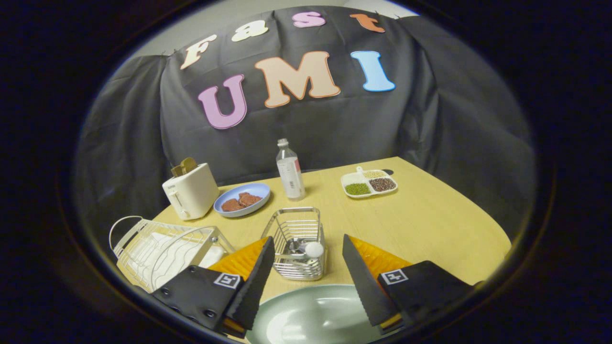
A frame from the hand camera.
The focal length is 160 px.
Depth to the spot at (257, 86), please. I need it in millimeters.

roughly 647 mm

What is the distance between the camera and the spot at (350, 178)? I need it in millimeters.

roughly 502 mm

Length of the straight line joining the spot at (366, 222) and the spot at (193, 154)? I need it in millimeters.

roughly 1021 mm

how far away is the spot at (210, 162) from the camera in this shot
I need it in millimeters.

roughly 816 mm

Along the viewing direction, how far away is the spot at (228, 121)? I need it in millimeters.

roughly 722 mm

